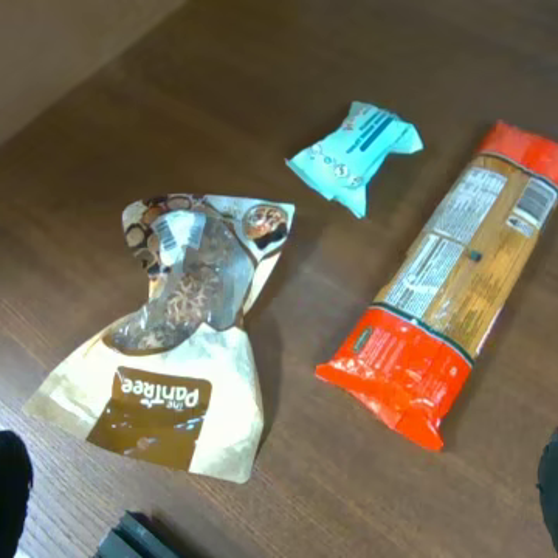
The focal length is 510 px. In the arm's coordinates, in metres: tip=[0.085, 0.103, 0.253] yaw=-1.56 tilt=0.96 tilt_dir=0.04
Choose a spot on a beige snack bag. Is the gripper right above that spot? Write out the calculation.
Beige snack bag: pixel (151, 392)
Spot straight below the gripper: (306, 528)
Gap right in the image: about -0.107 m
Gap up in the image: about 0.082 m
Image right, in the arm's axes = (cos(yaw), sin(yaw)) = (cos(-1.56), sin(-1.56)) = (0.011, -1.000)
Image up, in the arm's axes = (-sin(yaw), cos(yaw)) = (1.000, 0.011)
Move = gap right * image right + gap up * image up = -0.107 * (0.011, -1.000) + 0.082 * (1.000, 0.011) = (0.081, 0.108) m
New position = tip + move = (0.085, 0.103) + (0.081, 0.108) = (0.166, 0.211) m
Distance to move = sqrt(0.081^2 + 0.108^2) = 0.135 m
Lined up (within 0.02 m)? 0.135 >= 0.02, so no
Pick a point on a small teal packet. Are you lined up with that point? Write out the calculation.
Small teal packet: pixel (337, 165)
Spot straight below the gripper: (306, 528)
Gap right in the image: about 0.024 m
Gap up in the image: about 0.274 m
Image right, in the arm's axes = (cos(yaw), sin(yaw)) = (cos(-1.56), sin(-1.56)) = (0.011, -1.000)
Image up, in the arm's axes = (-sin(yaw), cos(yaw)) = (1.000, 0.011)
Move = gap right * image right + gap up * image up = 0.024 * (0.011, -1.000) + 0.274 * (1.000, 0.011) = (0.274, -0.021) m
New position = tip + move = (0.085, 0.103) + (0.274, -0.021) = (0.359, 0.082) m
Distance to move = sqrt(0.274^2 + (-0.021)^2) = 0.275 m
Lined up (within 0.02 m)? 0.275 >= 0.02, so no
